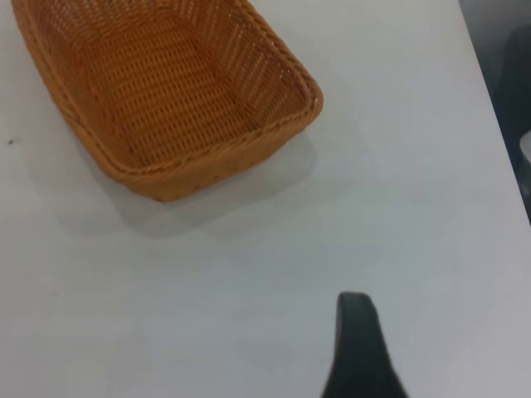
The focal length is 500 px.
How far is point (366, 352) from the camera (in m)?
0.096
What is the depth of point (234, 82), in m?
0.532
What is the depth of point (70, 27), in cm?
49.6
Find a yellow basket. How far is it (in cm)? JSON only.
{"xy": [274, 128], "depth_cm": 41.5}
